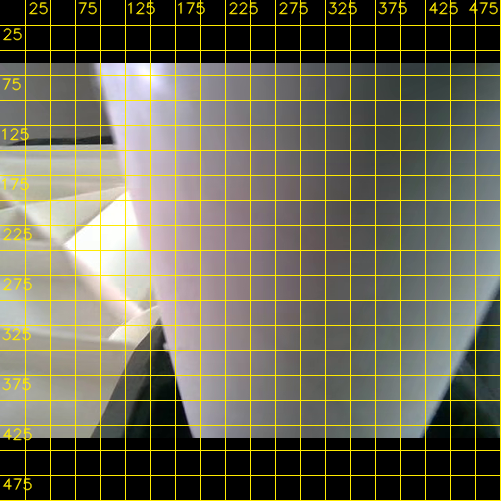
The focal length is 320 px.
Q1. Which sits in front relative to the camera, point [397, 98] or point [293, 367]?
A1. Point [397, 98].

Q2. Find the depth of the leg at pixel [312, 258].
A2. Approximately 2 inches.

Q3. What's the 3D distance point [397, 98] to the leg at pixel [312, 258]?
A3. Approximately 1 inch.

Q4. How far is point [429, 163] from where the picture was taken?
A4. Approximately 2 inches.

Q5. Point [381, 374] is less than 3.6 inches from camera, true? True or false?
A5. True.

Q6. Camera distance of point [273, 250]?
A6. Approximately 2 inches.

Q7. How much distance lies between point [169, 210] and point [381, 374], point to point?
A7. Approximately 2 inches.

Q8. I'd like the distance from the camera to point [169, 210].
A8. Approximately 2 inches.

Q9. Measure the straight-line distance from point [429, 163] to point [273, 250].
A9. Approximately 1 inch.

